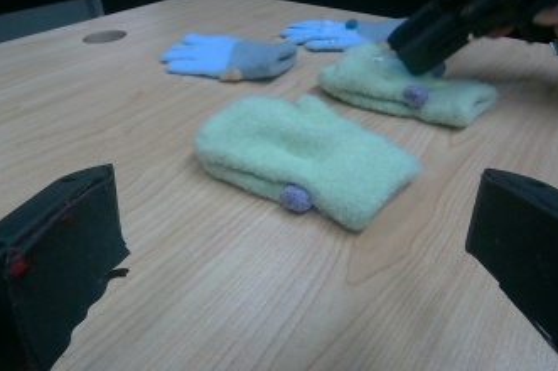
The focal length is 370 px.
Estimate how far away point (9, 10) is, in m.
1.196
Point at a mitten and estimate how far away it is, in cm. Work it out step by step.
Pixel: (297, 155)
Endpoints: (214, 115), (393, 193)
Apparent span = sqrt((393 - 214)^2 + (193 - 115)^2) = 195 px
True span ≈ 10.4 cm
Depth = focal length * true span / apparent span = 370 * 10.4 / 195 = 19.7 cm
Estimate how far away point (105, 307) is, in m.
0.143
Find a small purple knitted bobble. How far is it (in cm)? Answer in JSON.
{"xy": [295, 198], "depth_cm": 17.4}
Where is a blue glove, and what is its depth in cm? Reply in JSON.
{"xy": [228, 58], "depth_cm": 32.2}
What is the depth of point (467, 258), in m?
0.156
